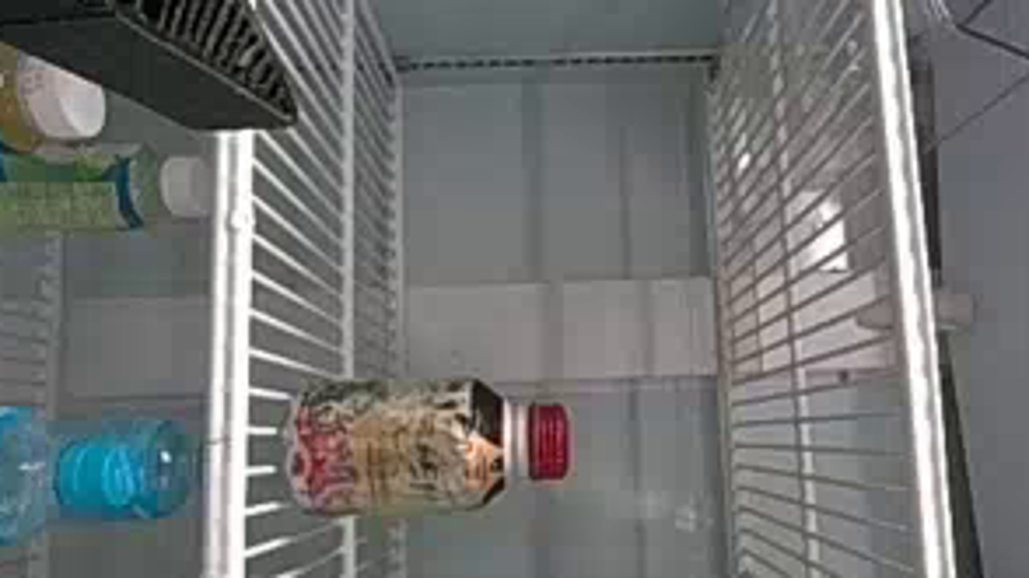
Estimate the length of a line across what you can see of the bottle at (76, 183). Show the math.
Physical size ≈ 4.6 cm
Edges: (75, 157), (78, 231)
Apparent size = √((78 − 75)² + (231 − 157)²) = 74 px
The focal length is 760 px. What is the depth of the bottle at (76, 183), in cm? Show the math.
Distance = focal length × physical size / apparent size = 760 × 4.6 / 74 = 47.2 cm
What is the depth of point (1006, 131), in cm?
56.2
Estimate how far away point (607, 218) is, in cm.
67.1
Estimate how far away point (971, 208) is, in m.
0.608
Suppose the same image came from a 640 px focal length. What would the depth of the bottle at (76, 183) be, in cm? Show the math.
Distance = focal length × physical size / apparent size = 640 × 4.6 / 74 = 39.8 cm
